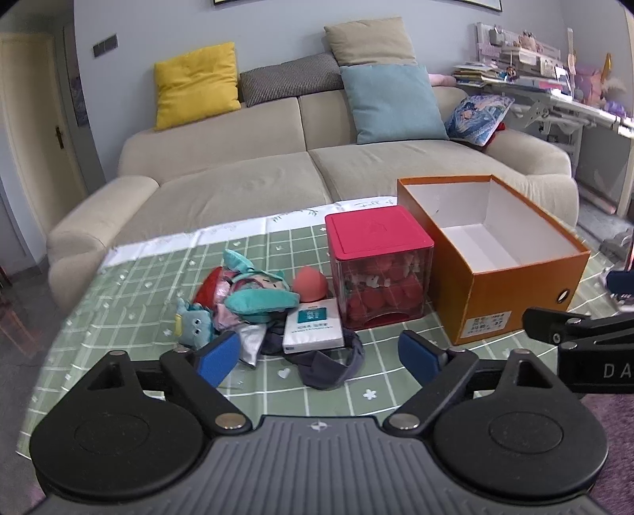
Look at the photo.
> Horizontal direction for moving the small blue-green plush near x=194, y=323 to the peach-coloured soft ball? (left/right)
right
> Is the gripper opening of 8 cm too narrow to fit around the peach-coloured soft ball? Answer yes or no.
no
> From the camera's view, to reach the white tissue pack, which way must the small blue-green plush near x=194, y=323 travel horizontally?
right
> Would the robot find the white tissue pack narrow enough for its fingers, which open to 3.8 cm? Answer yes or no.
no
